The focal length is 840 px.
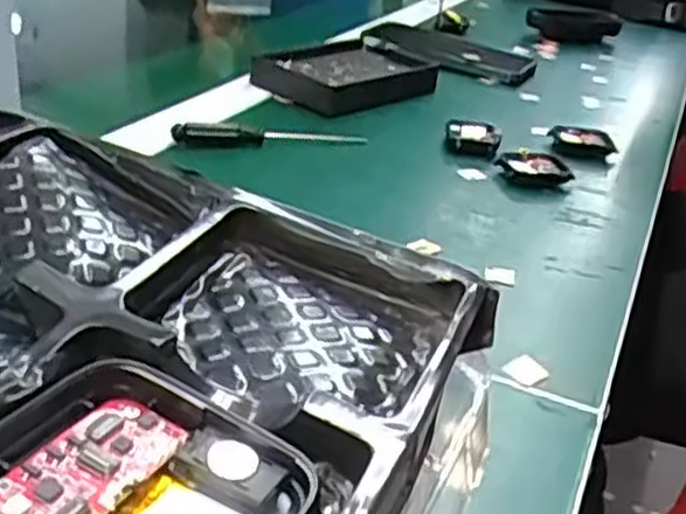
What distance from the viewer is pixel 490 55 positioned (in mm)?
807

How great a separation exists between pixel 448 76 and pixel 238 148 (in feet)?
0.92

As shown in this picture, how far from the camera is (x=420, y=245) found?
45.5 cm

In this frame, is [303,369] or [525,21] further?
[525,21]

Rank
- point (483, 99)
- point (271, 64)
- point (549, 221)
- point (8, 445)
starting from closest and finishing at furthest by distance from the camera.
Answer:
point (8, 445)
point (549, 221)
point (271, 64)
point (483, 99)

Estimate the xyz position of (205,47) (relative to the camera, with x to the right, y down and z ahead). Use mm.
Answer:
(-299, -455, 1837)

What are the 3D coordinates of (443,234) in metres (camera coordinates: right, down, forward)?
(0.056, -0.013, 0.471)

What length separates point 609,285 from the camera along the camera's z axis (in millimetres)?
443

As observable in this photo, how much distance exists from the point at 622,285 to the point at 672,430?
45.1 cm

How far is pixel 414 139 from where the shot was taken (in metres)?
0.59

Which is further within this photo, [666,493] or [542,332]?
[666,493]

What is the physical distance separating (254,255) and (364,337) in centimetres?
3.4

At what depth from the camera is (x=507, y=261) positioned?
449 millimetres

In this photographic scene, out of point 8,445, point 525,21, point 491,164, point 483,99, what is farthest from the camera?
point 525,21

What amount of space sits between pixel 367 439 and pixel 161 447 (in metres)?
0.03

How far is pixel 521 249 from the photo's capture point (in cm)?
46.2

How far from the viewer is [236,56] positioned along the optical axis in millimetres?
1824

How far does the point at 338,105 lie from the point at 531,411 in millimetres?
360

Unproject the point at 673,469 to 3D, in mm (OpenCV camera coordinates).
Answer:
(553, 355, 1398)

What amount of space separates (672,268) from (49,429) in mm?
866

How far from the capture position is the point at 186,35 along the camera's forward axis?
1.83m

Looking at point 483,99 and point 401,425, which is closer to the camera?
point 401,425

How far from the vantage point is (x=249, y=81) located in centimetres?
66.6
